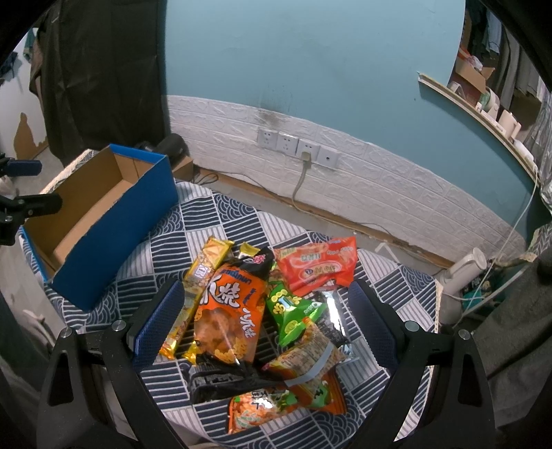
How far is the red packet at (321, 264) from where the picture was taken, in metres? Leave out the unit. Answer: 0.347
how far past the green packet at (293, 311) is point (386, 104), depth-wise
Give it in metres. Leave out the unit. Answer: 0.278
Is it the case that point (264, 123) is closer to the camera than the large orange bag at (231, 304)? Yes or no? Answer: No.
Could you estimate how much farther point (429, 175) is from the camera than point (87, 228), in metres? Leave out the unit. Answer: 0.267
Of point (188, 315) and point (315, 68), which sits deeper in the scene? Answer: point (315, 68)
Along the viewing direction, how far away is point (338, 198), in metres? Leave out the unit. Answer: 0.874
